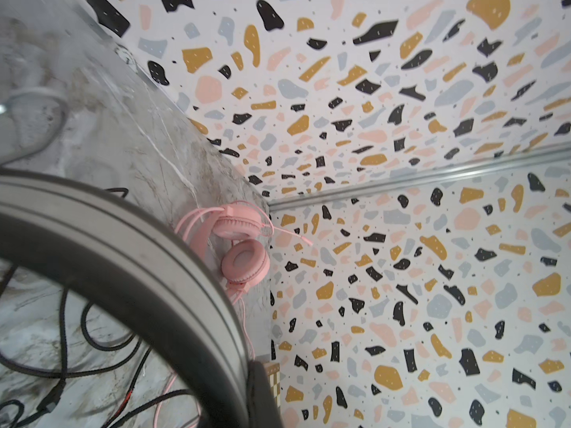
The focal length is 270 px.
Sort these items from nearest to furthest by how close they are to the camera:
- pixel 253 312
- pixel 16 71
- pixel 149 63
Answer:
pixel 16 71 < pixel 149 63 < pixel 253 312

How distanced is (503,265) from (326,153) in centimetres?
50.4

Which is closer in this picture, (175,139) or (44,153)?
(44,153)

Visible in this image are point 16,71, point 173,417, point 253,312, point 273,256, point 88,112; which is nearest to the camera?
point 16,71

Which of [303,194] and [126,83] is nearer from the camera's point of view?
[126,83]

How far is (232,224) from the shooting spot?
48.5 centimetres

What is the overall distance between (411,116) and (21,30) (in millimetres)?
641

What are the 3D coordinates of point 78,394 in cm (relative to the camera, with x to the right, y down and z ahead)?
(-21.4, 17.6, 23.8)

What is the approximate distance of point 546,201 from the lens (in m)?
0.753

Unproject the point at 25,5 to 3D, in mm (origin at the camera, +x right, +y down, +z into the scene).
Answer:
(-266, -201, 245)

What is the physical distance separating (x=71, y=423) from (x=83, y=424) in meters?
0.015

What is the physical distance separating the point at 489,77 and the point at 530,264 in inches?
17.64

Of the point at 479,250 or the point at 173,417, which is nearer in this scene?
the point at 173,417

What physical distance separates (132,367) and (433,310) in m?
0.729

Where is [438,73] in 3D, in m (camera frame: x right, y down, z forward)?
(0.256, -0.225, 0.520)

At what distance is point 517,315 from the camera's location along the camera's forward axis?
2.334 feet

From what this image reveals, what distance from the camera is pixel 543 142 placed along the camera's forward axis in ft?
2.411

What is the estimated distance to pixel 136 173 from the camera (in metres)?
0.357

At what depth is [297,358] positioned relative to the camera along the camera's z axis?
2.585 feet

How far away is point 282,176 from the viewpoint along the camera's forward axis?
79.3cm

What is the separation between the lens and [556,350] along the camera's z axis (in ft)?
2.226

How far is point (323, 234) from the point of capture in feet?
2.904

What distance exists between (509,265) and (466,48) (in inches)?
20.20
